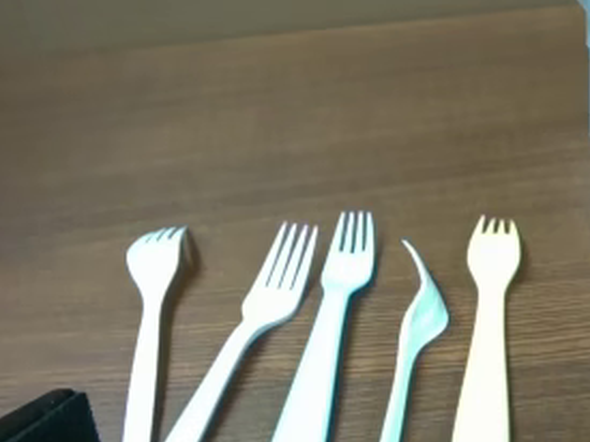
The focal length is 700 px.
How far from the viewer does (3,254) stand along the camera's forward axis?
0.437 metres

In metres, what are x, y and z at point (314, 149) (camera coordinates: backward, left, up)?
(-0.460, -0.014, 0.047)

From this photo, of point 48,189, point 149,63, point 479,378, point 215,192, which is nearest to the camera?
point 479,378

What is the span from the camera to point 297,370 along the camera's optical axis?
1.048ft

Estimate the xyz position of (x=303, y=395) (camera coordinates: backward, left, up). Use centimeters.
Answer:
(-30.3, -0.5, -7.3)

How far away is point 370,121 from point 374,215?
103mm

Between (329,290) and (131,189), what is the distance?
17.4 centimetres

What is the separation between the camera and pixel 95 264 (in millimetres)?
411

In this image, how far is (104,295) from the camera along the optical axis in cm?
38.8

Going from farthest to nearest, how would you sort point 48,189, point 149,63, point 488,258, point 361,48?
point 149,63
point 361,48
point 48,189
point 488,258

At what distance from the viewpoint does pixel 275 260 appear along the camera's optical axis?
1.233ft

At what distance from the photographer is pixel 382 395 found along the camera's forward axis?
0.298m

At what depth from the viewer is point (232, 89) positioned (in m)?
0.548

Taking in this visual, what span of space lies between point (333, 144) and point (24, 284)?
19.4cm

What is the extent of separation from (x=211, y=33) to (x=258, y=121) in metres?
0.166

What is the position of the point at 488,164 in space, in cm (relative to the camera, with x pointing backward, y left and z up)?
(-40.9, -11.7, 3.4)

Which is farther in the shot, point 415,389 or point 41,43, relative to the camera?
point 41,43

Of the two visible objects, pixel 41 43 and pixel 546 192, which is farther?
pixel 41 43

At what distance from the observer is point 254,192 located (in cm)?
43.5

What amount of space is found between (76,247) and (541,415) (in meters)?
0.276

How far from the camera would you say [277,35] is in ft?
2.022

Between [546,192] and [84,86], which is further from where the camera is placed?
[84,86]
